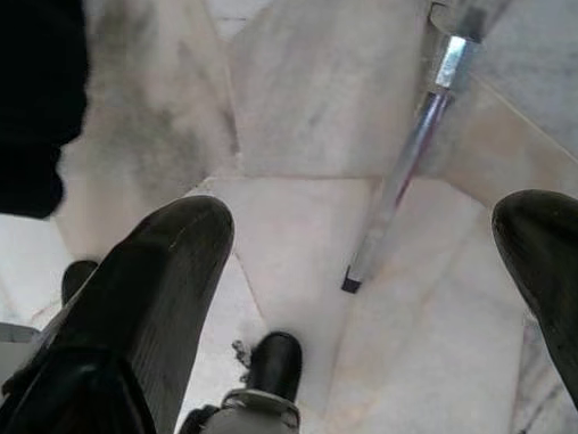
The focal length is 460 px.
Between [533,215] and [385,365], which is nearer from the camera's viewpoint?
[533,215]

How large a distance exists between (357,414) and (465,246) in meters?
0.280

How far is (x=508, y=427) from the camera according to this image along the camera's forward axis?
624 mm

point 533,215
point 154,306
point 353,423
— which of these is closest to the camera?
point 154,306

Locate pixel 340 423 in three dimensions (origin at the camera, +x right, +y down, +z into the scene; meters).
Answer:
(0.073, 0.290, 0.639)

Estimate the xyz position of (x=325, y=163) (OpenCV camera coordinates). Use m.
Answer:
(0.054, -0.076, 0.670)

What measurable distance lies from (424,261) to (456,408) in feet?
0.685

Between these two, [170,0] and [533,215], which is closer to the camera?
[533,215]

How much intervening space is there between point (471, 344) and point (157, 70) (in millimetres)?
605

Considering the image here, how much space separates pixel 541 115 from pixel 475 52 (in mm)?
412

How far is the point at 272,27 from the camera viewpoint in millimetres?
691

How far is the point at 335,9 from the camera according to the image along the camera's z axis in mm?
684

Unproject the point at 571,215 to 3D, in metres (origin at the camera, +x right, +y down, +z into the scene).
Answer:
(0.051, 0.000, 0.081)

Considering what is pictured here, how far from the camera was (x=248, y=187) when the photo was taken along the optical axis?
67.7 cm

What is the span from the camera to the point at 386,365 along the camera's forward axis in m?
0.640

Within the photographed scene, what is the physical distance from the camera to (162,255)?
72 mm

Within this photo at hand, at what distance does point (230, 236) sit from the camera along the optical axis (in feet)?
0.354

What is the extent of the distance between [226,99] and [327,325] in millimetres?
358

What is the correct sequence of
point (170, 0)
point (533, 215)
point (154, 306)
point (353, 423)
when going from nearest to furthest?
point (154, 306), point (533, 215), point (353, 423), point (170, 0)

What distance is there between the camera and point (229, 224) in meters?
0.107

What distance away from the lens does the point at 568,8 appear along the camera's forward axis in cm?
65.7

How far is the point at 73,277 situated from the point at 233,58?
394 mm
